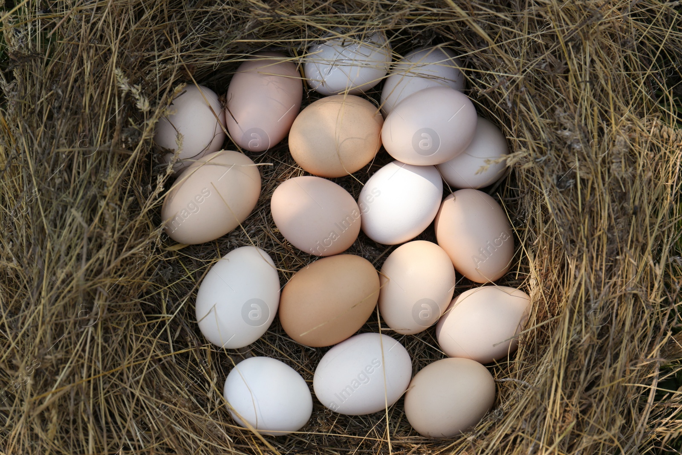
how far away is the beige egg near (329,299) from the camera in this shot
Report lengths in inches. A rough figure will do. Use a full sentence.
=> Looking through the camera, the beige egg near (329,299) is about 14 in away.
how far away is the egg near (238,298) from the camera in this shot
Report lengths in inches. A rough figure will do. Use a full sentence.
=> Looking through the camera, the egg near (238,298) is about 13 in away.
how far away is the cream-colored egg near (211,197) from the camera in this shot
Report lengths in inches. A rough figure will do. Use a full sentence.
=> Looking through the camera, the cream-colored egg near (211,197) is about 14 in away.
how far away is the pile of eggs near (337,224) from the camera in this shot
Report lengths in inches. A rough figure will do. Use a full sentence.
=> Looking through the camera, the pile of eggs near (337,224) is about 14 in away.
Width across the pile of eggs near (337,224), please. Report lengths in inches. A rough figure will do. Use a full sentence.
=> The pile of eggs near (337,224) has a width of 9 in.
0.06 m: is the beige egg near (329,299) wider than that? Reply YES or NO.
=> NO
